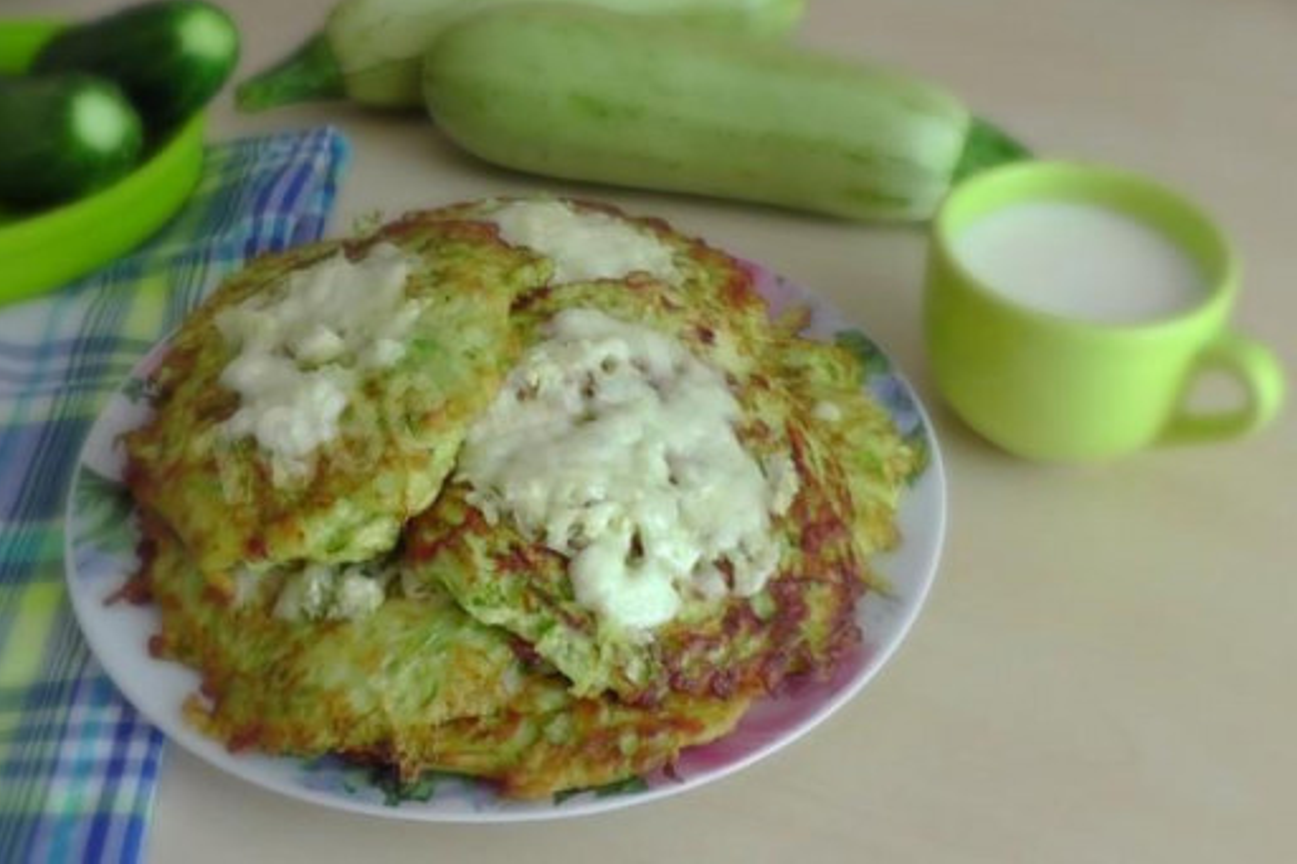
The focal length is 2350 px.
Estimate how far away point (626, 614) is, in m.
0.638
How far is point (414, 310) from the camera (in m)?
0.688
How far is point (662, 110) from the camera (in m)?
0.859
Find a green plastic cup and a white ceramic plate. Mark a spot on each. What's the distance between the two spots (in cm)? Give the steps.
Green plastic cup: at (1082, 355), depth ≈ 70.5 cm
White ceramic plate: at (469, 796), depth ≈ 64.1 cm
Offset across the image ≈ 22.0 cm
Depth offset = 70.5 − 64.1 = 6.4 cm
Straight-line distance = √(offset across the image² + depth offset²) = √(22.0² + 6.4²) = 22.9 cm
